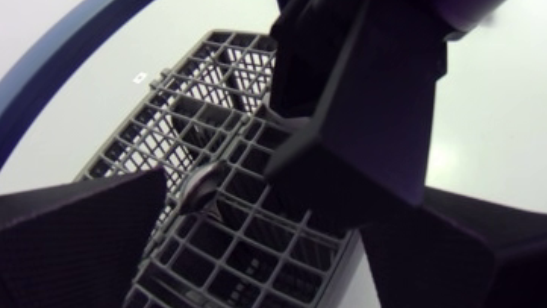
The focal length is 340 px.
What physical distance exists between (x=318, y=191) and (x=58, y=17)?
660 mm

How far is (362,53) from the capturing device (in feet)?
0.193

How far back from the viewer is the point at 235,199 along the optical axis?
0.152m

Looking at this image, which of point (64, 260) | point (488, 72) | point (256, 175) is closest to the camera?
point (64, 260)

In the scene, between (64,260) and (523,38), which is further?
(523,38)

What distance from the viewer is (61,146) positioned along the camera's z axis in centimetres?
36.4

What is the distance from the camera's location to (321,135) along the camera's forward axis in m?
0.047

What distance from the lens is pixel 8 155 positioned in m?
0.064

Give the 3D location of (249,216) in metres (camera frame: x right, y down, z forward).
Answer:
(-0.010, 0.027, 0.147)

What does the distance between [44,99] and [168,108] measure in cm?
12.5

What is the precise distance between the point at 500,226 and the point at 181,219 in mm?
128

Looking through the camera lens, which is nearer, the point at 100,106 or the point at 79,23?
the point at 79,23

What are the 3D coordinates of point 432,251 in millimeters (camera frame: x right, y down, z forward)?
(27, 17, 53)

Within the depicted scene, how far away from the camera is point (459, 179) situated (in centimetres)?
26.0

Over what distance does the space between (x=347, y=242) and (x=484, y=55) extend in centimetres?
32.6

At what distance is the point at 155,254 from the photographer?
139mm

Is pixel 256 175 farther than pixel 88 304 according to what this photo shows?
Yes

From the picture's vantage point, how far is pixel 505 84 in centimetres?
30.4

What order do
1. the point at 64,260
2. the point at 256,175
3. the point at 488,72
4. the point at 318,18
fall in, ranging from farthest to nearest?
the point at 488,72
the point at 256,175
the point at 318,18
the point at 64,260

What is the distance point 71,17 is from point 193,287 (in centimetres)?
10.5

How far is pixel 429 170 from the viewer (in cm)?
27.1

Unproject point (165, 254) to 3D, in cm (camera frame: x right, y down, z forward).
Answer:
(-4.6, 4.4, 13.9)

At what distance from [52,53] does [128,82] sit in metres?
0.376
